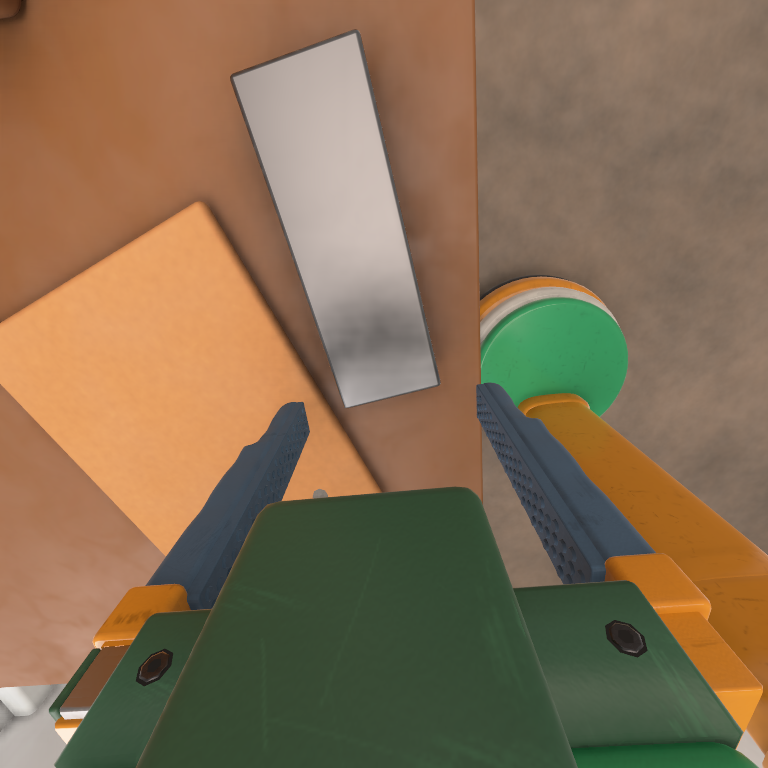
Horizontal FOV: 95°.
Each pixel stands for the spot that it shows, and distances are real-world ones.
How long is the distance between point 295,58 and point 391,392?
0.439 feet

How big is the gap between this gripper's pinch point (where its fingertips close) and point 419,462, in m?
0.069

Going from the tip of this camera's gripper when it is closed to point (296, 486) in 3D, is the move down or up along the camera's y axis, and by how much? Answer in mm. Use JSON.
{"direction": "down", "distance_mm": 53}

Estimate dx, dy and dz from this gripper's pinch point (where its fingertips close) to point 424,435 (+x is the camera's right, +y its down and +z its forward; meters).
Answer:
(0.022, 0.020, 0.048)

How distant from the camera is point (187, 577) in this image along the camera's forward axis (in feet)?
0.257

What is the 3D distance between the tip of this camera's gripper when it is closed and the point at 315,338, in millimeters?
61

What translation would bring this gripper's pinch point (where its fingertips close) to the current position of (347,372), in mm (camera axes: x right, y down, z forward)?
(-21, -17, 1)

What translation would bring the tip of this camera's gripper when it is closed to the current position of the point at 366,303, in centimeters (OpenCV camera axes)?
(-1.1, -4.8, -1.1)

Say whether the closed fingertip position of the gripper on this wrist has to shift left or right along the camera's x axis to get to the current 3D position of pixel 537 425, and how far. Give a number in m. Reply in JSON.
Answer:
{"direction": "right", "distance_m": 0.050}

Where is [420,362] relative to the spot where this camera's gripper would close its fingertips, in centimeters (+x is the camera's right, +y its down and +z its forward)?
(1.4, -2.2, -0.1)

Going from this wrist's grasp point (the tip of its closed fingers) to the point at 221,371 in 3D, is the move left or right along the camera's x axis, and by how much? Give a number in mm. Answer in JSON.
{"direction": "left", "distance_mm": 92}

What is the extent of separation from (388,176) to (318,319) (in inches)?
2.55

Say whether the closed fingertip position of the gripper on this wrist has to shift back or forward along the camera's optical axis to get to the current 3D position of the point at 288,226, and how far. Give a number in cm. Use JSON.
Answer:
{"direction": "back", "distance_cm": 2.2}

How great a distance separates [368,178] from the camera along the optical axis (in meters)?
0.139

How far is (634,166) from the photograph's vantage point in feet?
2.732

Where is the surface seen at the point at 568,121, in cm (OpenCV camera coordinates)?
(41.9, -59.6, 80.1)

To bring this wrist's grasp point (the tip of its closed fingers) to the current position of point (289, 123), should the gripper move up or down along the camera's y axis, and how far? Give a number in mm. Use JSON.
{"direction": "up", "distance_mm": 110}

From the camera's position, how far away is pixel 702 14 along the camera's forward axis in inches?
28.79

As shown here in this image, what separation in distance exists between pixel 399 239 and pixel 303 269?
4.3 cm

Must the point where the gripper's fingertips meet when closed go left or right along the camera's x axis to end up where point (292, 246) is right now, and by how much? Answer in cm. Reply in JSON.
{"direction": "left", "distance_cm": 4.2}
